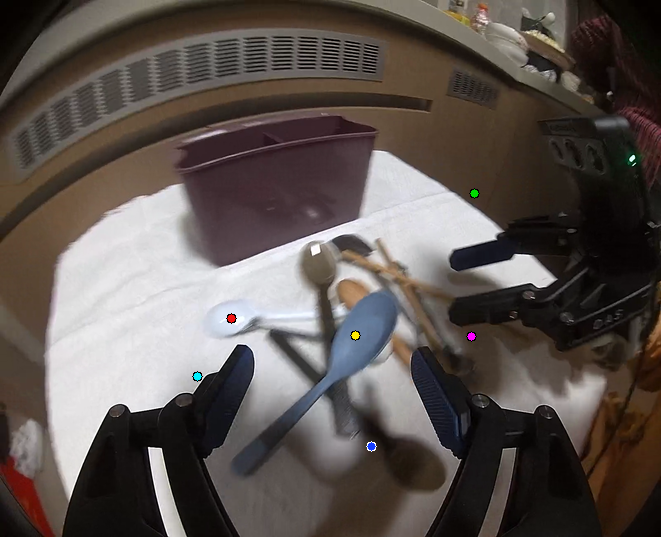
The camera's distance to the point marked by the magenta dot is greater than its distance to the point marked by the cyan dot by 0.039 m.
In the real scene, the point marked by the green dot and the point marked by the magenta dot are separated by 0.788 m, point to point.
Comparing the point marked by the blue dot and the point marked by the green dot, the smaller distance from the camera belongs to the point marked by the blue dot.
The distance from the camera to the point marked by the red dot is 0.194 m.
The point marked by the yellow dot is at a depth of 0.166 m.
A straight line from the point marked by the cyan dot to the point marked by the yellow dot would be 0.121 m long.
